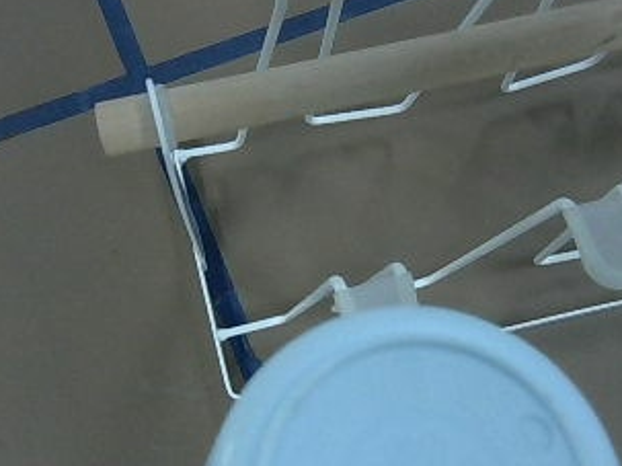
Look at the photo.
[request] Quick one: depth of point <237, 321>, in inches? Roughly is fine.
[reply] Close to 16 in.
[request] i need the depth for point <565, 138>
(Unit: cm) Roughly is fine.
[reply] Approximately 42 cm.
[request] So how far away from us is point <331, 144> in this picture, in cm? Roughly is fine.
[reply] 41 cm or so.
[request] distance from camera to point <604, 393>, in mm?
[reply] 396 mm, roughly.
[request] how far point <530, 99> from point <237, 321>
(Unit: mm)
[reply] About 163 mm apart.
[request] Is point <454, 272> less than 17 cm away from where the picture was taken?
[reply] no
